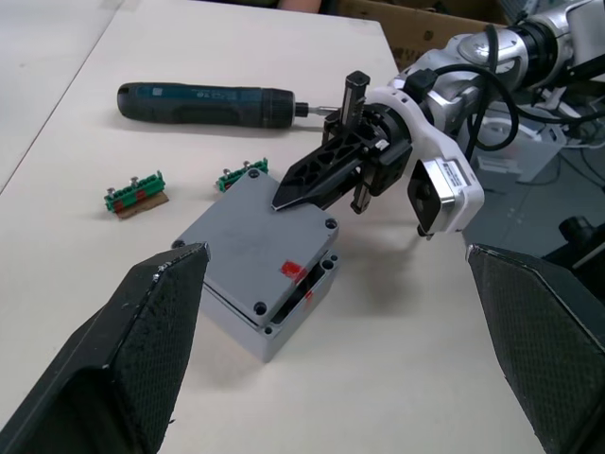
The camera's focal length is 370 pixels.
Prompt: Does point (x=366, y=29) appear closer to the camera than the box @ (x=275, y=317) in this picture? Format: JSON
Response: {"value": false}

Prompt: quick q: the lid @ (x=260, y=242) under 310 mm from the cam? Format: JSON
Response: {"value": true}

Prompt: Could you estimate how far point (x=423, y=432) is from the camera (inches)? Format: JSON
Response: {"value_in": 8.9}

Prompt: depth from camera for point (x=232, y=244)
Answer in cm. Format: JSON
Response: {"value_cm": 21.0}

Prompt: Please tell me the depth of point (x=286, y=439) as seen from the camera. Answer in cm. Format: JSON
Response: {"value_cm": 21.7}

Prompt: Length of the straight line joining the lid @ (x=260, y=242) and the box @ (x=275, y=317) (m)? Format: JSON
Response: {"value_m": 0.043}

